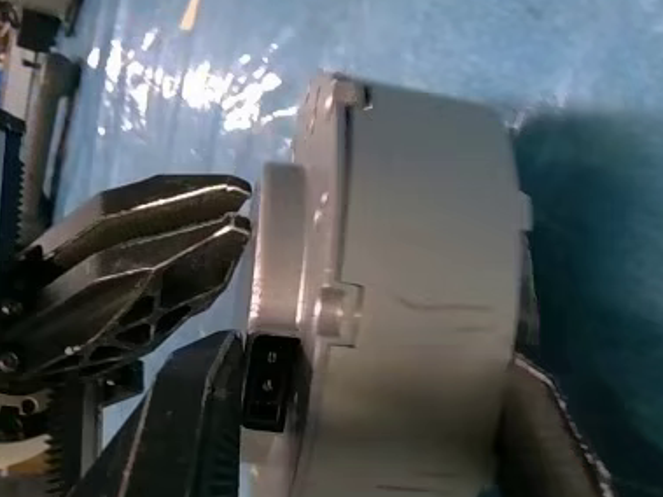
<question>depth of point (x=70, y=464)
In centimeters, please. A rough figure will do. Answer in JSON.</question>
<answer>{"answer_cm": 17}</answer>
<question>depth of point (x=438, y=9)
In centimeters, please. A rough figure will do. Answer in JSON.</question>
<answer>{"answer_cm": 16}</answer>
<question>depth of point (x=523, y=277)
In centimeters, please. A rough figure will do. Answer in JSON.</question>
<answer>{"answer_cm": 9}</answer>
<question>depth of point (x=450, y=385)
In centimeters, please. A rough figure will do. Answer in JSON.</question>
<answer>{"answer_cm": 9}</answer>
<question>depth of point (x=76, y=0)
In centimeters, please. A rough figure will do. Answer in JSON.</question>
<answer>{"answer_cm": 72}</answer>
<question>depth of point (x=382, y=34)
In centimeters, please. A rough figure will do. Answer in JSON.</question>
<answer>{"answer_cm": 19}</answer>
